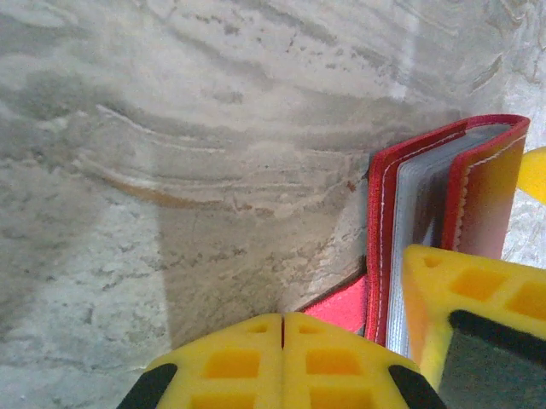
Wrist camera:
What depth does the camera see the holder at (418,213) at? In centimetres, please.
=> 9.8
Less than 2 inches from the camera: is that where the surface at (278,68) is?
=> no
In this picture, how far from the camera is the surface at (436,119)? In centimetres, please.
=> 11.7
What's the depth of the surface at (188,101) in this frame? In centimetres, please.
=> 6.1
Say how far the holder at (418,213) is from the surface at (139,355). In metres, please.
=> 0.081
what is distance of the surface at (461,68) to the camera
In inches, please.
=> 4.7
